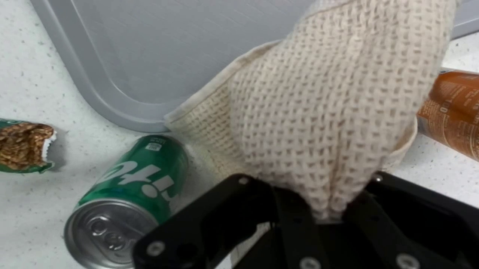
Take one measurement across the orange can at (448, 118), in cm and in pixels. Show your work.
True span ≈ 5.7 cm
Edges: (448, 71), (448, 146)
Span in pixels = 146 - 71 = 75 px
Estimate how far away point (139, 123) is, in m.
0.223
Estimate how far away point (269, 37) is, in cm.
22.2
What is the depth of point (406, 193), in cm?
10.8
